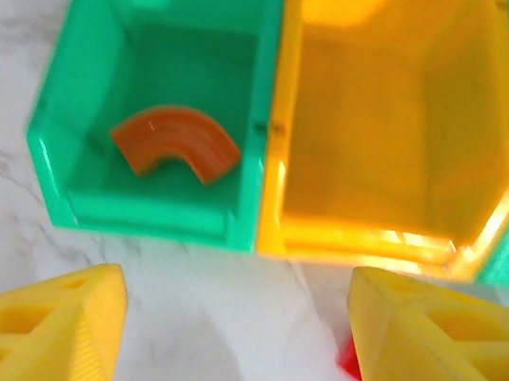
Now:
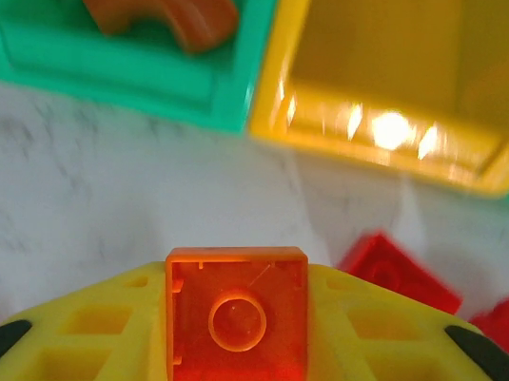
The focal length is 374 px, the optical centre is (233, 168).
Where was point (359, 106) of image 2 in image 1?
[340, 231]
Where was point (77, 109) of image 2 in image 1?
[123, 236]
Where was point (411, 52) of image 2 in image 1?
[387, 157]
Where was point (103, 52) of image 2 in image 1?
[142, 206]
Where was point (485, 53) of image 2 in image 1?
[445, 157]
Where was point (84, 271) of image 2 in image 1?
[140, 370]
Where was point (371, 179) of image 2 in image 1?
hidden
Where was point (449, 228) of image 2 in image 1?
hidden
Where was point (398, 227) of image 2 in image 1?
hidden
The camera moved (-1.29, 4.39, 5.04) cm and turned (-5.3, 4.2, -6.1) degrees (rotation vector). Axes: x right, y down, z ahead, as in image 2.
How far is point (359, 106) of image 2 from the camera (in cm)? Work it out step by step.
Same point in image 1: (340, 231)
Lens distortion: small
With the camera's turn undone = (340, 231) rotated by (5.3, -4.2, 6.1) degrees = (305, 204)
Parallax in y = 204 − 106 = 98 px
Pixels from centre = 204 − 168 = 36 px
Depth = (focal length × move down − pixels from centre × move ahead) / parallax = (374 × 4.39 − 36 × 5.04) / 98 = (1641.86 − 181.44) / 98 = 1460.42 / 98 = 14.9 cm
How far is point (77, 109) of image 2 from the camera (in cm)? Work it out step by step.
Same point in image 1: (123, 236)
Lens distortion: small
With the camera's turn undone = (123, 236) rotated by (5.3, -4.2, 6.1) degrees = (89, 188)
Parallax in y = 188 − 109 = 79 px
Pixels from centre = 188 − 168 = 20 px
Depth = (focal length × move down − pixels from centre × move ahead) / parallax = (374 × 4.39 − 20 × 5.04) / 79 = (1641.86 − 100.8) / 79 = 1541.06 / 79 = 19.5 cm
